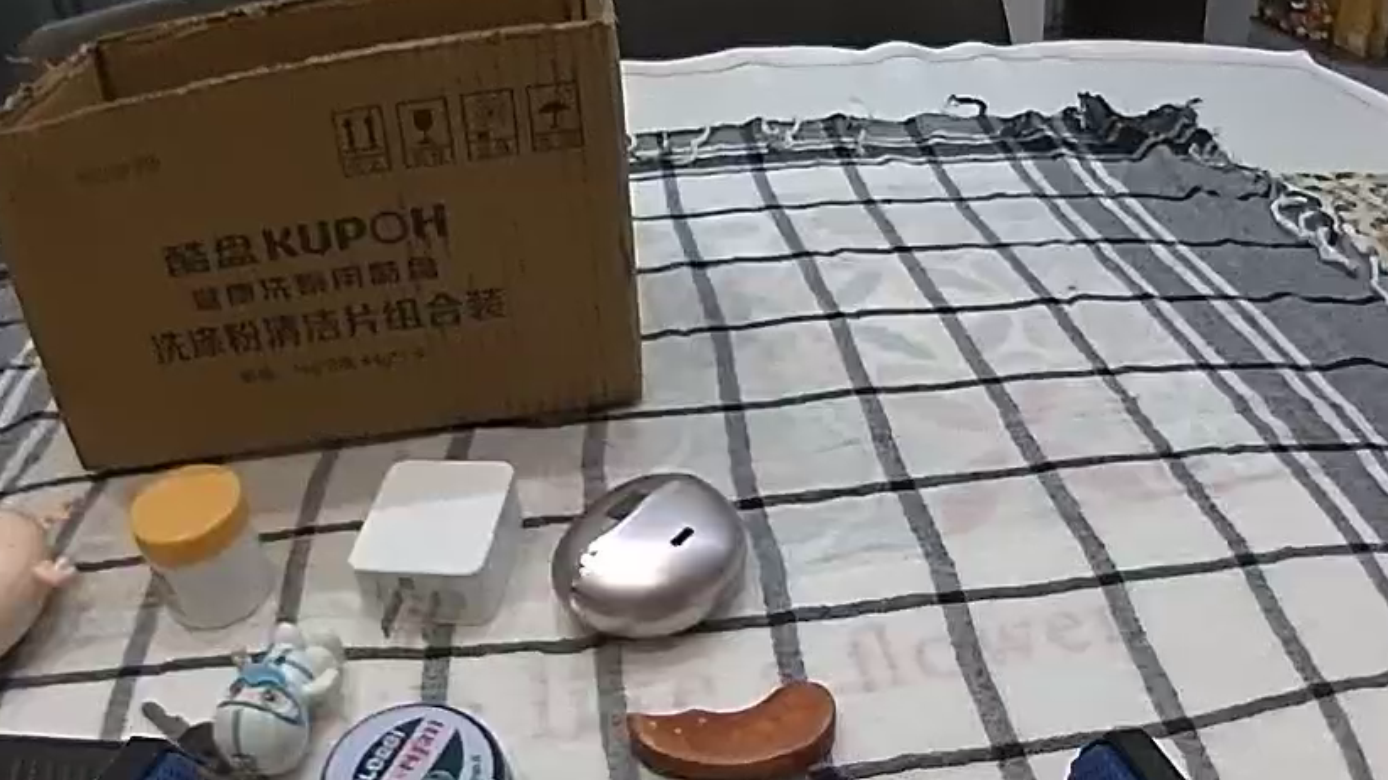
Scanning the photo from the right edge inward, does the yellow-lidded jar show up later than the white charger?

yes

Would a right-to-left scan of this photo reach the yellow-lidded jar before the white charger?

no

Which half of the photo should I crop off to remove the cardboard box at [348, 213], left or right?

left

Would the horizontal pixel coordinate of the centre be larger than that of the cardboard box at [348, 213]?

yes

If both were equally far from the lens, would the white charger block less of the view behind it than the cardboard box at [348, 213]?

yes

